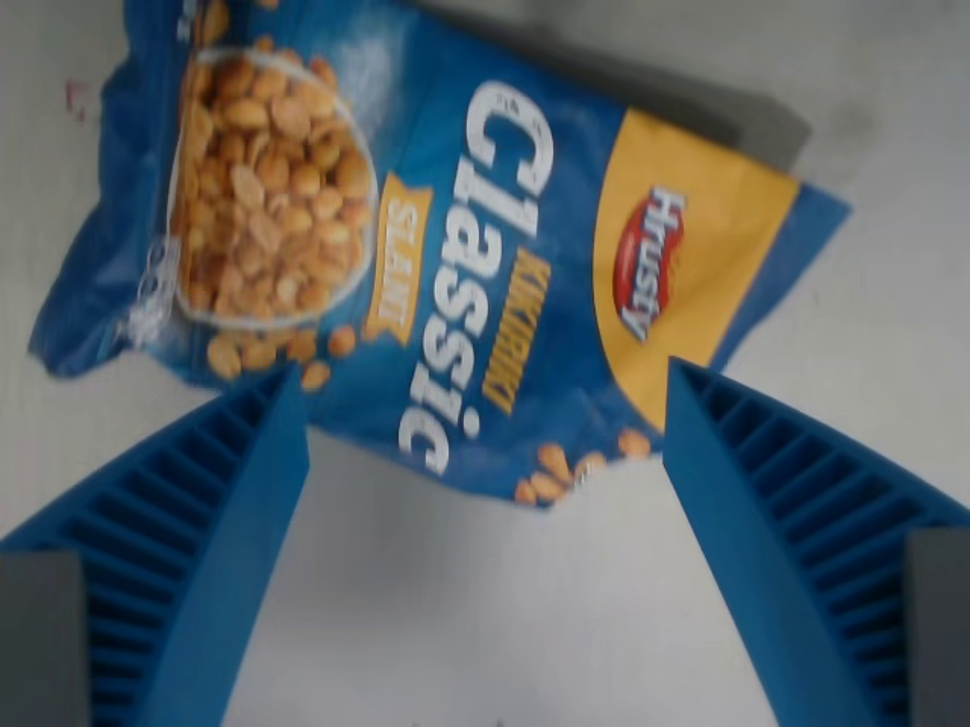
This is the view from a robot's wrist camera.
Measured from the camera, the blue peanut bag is 29.5 cm away.
